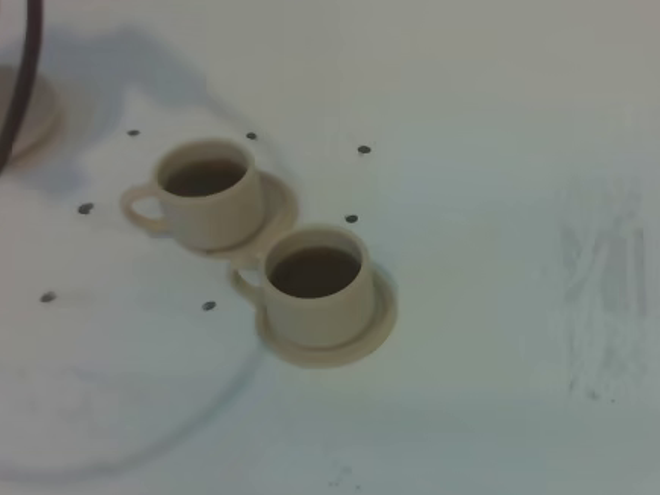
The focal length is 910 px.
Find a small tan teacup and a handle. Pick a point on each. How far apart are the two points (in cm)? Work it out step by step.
Small tan teacup: at (207, 186), depth ~ 53.9 cm
Handle: at (160, 223), depth ~ 56.2 cm
Difference in the image plane ~ 3.8 cm
Depth difference = 56.2 - 53.9 = 2.3 cm
Straight-line distance = sqrt(difference in the image plane**2 + depth difference**2) = sqrt(3.8**2 + 2.3**2) = 4.4 cm
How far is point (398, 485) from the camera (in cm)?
43.1
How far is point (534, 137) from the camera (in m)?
0.591
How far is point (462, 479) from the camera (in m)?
0.430
